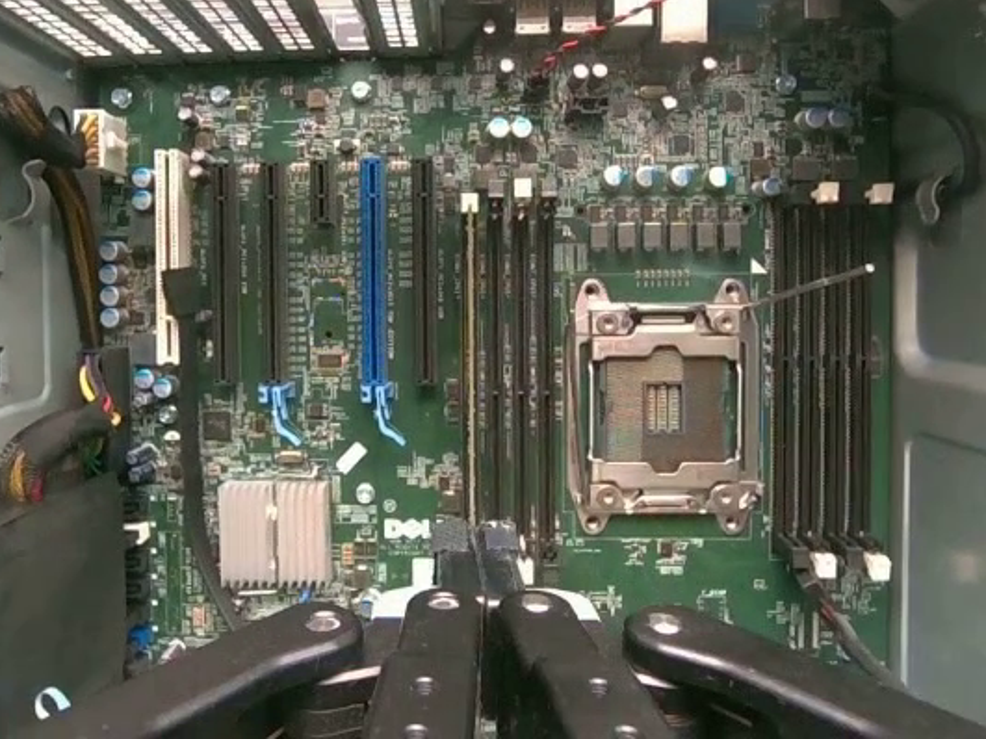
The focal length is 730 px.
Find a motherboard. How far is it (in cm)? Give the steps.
Pixel: (493, 273)
Opposite edges: (132, 356), (889, 327)
Span in pixels = sqrt((889 - 132)^2 + (356 - 327)^2) = 758 px
Physical span ≈ 30.7 cm
Depth = focal length * physical span / span in pixels = 730 * 30.7 / 758 = 29.6 cm
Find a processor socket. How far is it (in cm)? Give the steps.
Pixel: (661, 377)
Opposite edges: (663, 305), (663, 513)
Span in pixels = 513 - 305 = 208 px
Physical span ≈ 8.3 cm
Depth = focal length * physical span / span in pixels = 730 * 8.3 / 208 = 29.1 cm
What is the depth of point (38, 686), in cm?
22.3
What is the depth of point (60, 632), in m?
0.23
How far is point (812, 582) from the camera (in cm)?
27.1
